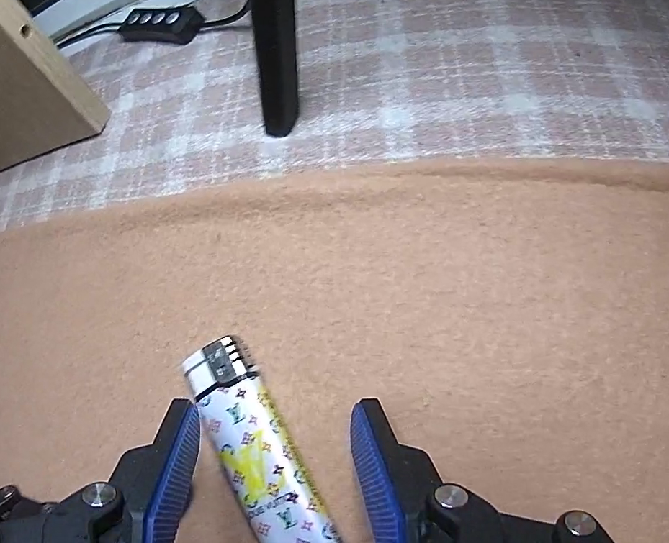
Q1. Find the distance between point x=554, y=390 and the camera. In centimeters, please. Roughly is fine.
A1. Approximately 11 centimeters.

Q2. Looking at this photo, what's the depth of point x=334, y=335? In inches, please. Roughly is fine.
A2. It's about 5 inches away.

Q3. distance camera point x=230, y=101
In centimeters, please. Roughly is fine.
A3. Roughly 19 centimeters from the viewpoint.

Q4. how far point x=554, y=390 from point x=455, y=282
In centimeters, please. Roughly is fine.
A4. Close to 4 centimeters.

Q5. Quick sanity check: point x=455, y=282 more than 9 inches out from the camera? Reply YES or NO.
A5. NO

